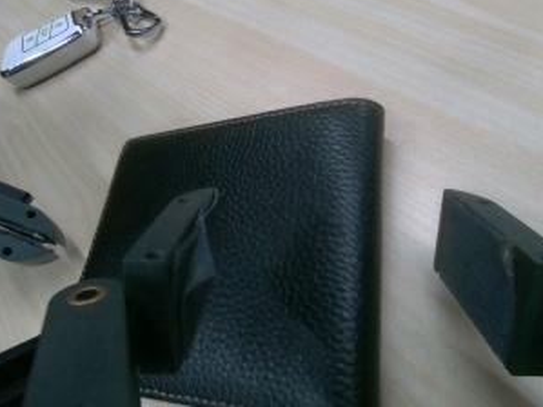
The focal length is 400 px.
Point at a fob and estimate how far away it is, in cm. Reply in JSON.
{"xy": [42, 51], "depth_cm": 23.7}
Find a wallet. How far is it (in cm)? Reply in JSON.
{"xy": [286, 347], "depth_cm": 11.2}
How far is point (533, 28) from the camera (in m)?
0.150
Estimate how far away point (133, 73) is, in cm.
22.1
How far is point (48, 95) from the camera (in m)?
0.240
